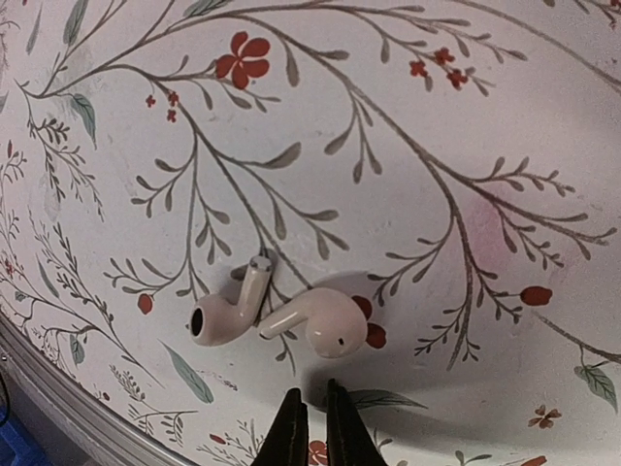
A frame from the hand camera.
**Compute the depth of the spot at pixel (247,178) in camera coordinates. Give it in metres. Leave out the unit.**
0.08

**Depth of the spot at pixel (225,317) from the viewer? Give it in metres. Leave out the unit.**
0.09

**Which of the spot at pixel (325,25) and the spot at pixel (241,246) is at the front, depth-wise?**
spot at pixel (325,25)

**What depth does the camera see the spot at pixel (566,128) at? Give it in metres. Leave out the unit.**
0.05

